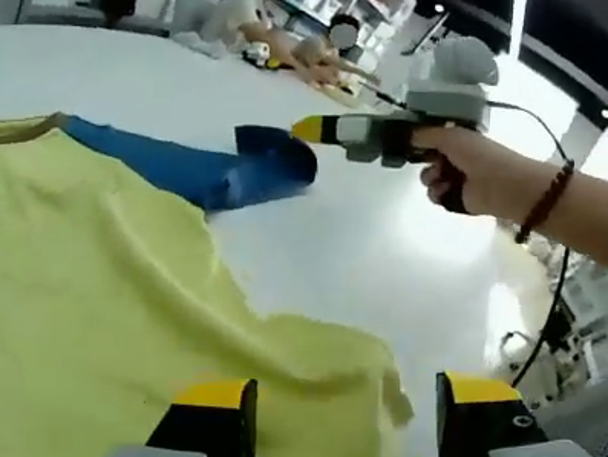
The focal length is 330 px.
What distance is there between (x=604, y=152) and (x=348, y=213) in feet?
20.382

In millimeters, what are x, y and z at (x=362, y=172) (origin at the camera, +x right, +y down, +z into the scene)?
(98, -96, 545)

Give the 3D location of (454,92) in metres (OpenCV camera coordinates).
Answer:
(0.114, -0.107, 0.219)

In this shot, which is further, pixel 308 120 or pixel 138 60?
pixel 138 60

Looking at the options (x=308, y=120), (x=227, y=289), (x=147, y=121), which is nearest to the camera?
(x=227, y=289)

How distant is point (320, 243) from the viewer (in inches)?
11.87

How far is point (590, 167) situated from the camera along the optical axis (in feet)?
12.913

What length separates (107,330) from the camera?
140mm

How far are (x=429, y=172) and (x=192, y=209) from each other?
7.83 inches

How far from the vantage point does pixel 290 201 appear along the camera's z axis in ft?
1.121

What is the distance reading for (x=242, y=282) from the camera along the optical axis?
216 mm

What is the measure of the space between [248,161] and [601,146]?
20.741 feet

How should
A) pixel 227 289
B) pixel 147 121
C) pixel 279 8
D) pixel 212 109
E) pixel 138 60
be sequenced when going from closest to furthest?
1. pixel 227 289
2. pixel 147 121
3. pixel 212 109
4. pixel 138 60
5. pixel 279 8

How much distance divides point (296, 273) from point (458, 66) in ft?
0.688

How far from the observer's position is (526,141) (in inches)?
174.24

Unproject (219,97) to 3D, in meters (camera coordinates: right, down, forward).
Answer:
(-0.163, -0.242, 0.562)

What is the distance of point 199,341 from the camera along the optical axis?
0.160 metres

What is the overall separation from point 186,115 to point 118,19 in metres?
1.852

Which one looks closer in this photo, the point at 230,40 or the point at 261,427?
the point at 261,427

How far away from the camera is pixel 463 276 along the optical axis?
38.0cm

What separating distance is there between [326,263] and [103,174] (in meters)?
0.209

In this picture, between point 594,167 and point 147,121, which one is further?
point 594,167

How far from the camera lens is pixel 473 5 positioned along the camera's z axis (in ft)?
11.981
